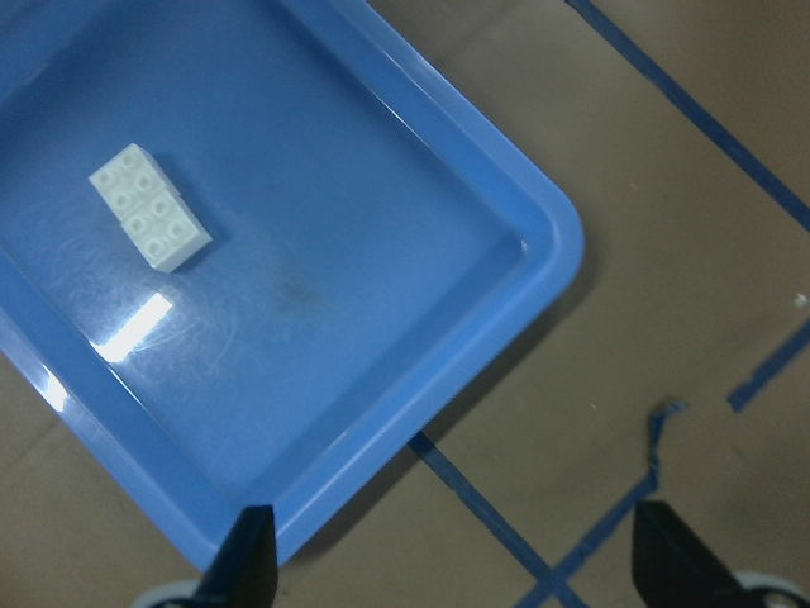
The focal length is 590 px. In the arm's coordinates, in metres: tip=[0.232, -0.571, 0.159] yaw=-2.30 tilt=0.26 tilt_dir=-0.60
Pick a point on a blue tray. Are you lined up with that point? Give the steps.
Blue tray: pixel (389, 243)
Going straight down, the gripper lands at: (442, 453)
Offset right in the picture ≈ -0.026 m
Offset up in the picture ≈ 0.116 m
Picture right, in the arm's axes = (cos(yaw), sin(yaw)) = (cos(-2.30), sin(-2.30)) = (-0.666, -0.746)
Picture up, in the arm's axes = (-sin(yaw), cos(yaw)) = (0.746, -0.666)
Move = offset right × picture right + offset up × picture up = -0.026 × (-0.666, -0.746) + 0.116 × (0.746, -0.666) = (0.104, -0.058) m
New position = tip + move = (0.232, -0.571) + (0.104, -0.058) = (0.336, -0.629) m
Distance to move = √(0.104² + (-0.058)²) = 0.119 m
Lined up (within 0.02 m)? 0.119 ≥ 0.02, so no
